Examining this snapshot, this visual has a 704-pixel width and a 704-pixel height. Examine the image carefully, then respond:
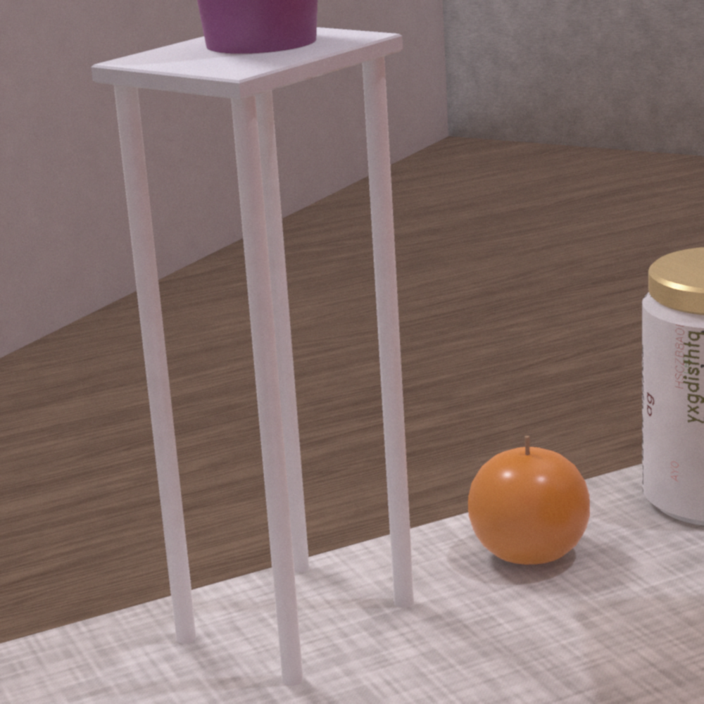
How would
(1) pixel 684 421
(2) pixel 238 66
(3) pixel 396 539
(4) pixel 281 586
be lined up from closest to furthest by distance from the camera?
1. (2) pixel 238 66
2. (4) pixel 281 586
3. (3) pixel 396 539
4. (1) pixel 684 421

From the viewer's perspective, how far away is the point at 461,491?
262.0cm

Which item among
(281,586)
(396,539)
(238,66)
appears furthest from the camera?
(396,539)

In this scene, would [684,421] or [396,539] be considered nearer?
[396,539]

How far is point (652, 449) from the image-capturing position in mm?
921

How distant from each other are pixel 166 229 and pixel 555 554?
292.9 cm

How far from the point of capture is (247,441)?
2.856 m

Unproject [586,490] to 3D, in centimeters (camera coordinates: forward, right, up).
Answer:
(87.7, 12.3, -7.2)

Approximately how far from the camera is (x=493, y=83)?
468.8cm

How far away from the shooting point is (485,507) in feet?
2.842

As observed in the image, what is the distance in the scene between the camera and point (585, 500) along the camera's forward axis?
2.859 ft

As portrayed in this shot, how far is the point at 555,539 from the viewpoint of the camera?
33.87 inches

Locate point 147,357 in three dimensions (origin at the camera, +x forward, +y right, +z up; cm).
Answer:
(78.0, -9.5, -0.2)

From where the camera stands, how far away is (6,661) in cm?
82.7

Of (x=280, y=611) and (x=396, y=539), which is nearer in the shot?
(x=280, y=611)

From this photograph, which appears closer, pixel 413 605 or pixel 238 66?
pixel 238 66

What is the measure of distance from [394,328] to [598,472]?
1901mm

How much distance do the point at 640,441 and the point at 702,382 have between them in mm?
1903

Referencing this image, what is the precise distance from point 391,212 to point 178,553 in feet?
0.643

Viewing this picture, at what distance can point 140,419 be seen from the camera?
2.973 m

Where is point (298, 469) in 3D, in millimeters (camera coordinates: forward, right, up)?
(876, -28, -61)

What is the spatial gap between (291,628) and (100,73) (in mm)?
267

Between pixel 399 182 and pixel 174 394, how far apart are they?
1.469 meters
